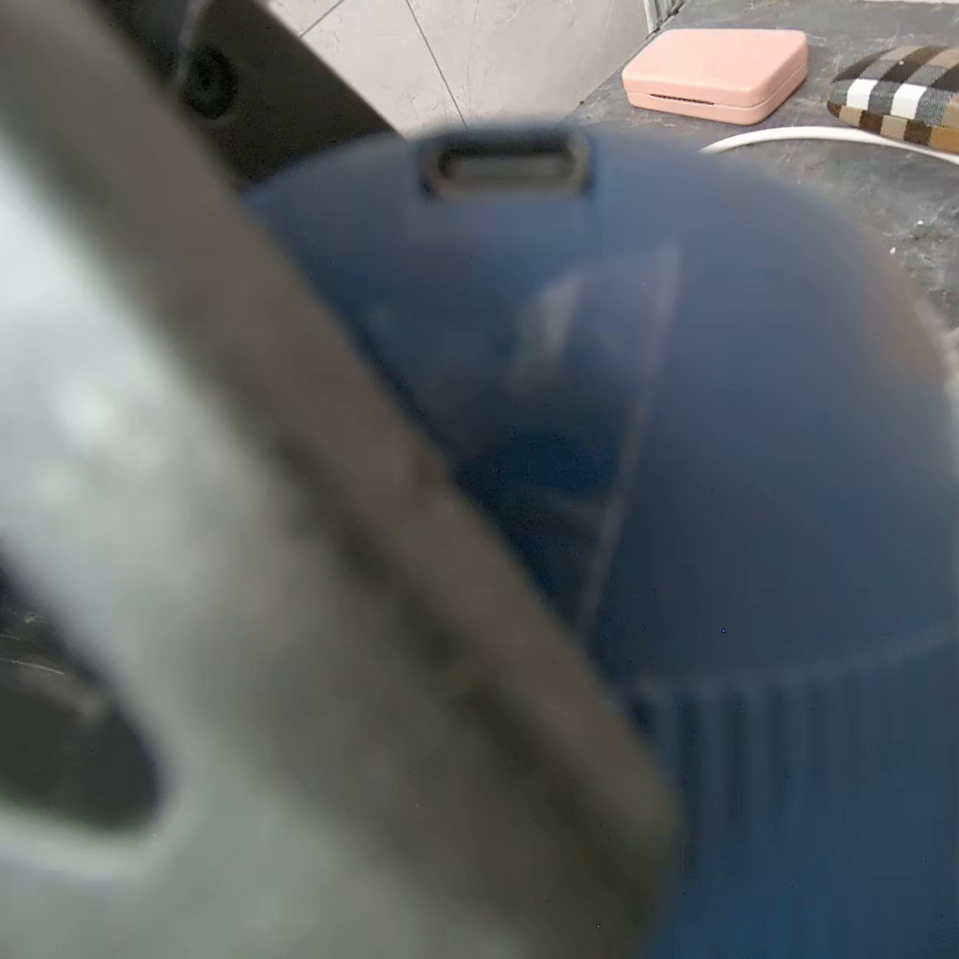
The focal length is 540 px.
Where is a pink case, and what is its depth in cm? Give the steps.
Location: (714, 74)
Opposite edges: (622, 74), (804, 77)
Size in pixels = √((804 − 622)² + (77 − 74)²) = 182 px
True size ≈ 16.2 cm
Distance = focal length × true size / size in pixels = 540 × 16.2 / 182 = 48.1 cm
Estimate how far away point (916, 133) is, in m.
0.331
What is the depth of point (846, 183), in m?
0.364
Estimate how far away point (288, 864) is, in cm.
3.6
